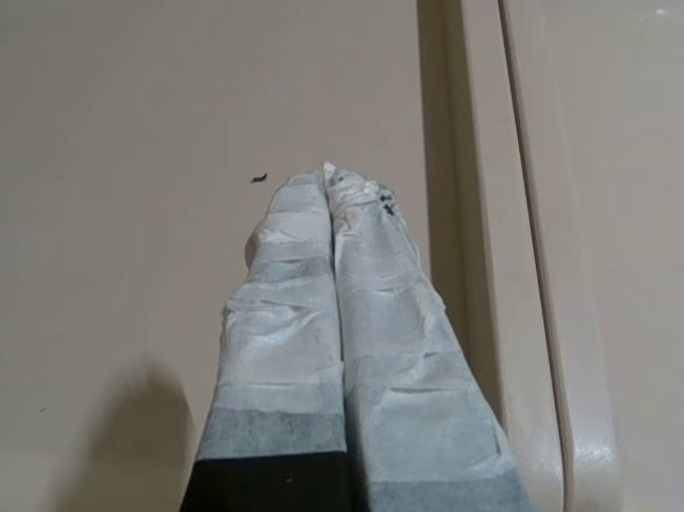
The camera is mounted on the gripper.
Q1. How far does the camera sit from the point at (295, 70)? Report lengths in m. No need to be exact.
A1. 0.28 meters

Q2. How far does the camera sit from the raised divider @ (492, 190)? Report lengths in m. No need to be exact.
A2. 0.24 meters

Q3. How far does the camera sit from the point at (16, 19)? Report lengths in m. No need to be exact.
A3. 0.28 meters

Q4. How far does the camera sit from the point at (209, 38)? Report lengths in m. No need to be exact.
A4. 0.28 meters

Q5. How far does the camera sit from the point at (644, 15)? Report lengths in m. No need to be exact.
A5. 0.31 meters

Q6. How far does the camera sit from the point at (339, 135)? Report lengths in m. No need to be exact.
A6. 0.27 meters

